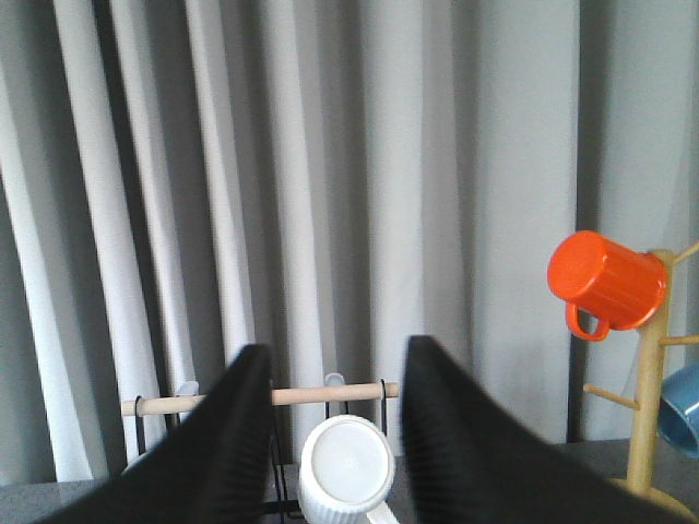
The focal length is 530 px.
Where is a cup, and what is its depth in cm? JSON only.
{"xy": [347, 463], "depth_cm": 42.6}
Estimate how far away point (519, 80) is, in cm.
56.5
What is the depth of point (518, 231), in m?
0.612
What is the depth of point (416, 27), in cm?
52.9
